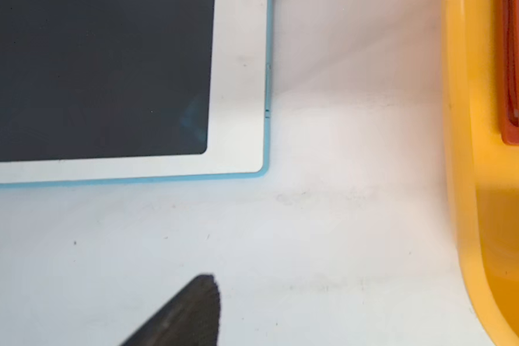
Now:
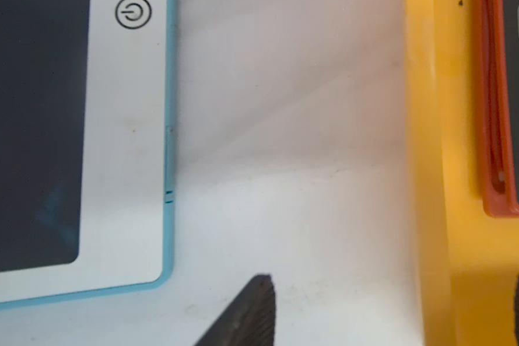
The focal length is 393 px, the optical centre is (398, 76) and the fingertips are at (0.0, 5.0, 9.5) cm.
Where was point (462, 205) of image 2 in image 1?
[485, 137]
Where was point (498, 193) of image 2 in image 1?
[513, 126]
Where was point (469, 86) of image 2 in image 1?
[492, 46]
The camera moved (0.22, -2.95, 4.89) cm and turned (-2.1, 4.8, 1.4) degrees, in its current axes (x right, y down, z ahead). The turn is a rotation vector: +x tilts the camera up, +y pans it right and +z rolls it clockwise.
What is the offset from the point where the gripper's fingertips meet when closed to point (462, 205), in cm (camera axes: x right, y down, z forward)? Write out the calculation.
Match in image 1: (485, 137)
Lens distortion: small
Corrected for the turn = (485, 137) rotated by (2.1, -4.8, -1.4) degrees = (452, 120)
Disparity in y = 120 - 205 = -85 px
Pixels from centre = 120 - 76 = 44 px
Depth = (focal length * move down - pixels from centre * move ahead) / disparity = (393 * (-2.95) - 44 * 4.89) / (-85) = (-1159.35 - 215.16) / (-85) = -1374.51 / (-85) = 16.2 cm
Right of the camera: about 2.7 cm
Down from the camera: about 5.0 cm
From the fingertips = (right, down, depth) - fingertips = (2.7, 5.0, 16.2) - (0.0, 5.0, 9.5) = (2.7, 0.0, 6.7) cm
Would the fingertips close on that exact spot? no
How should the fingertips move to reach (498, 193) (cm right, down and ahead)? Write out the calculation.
Match in image 1: (513, 126)
Lens distortion: small
Corrected for the turn = (513, 126) rotated by (2.1, -4.8, -1.4) degrees = (479, 108)
Disparity in y = 108 - 193 = -85 px
Pixels from centre = 108 - 76 = 32 px
Depth = (focal length * move down - pixels from centre * move ahead) / disparity = (393 * (-2.95) - 32 * 4.89) / (-85) = (-1159.35 - 156.48) / (-85) = -1315.83 / (-85) = 15.5 cm
Right of the camera: about 3.9 cm
Down from the camera: about 4.3 cm
From the fingertips = (right, down, depth) - fingertips = (3.9, 4.3, 15.5) - (0.0, 5.0, 9.5) = (3.9, -0.7, 6.0) cm
Would the fingertips close on that exact spot? no
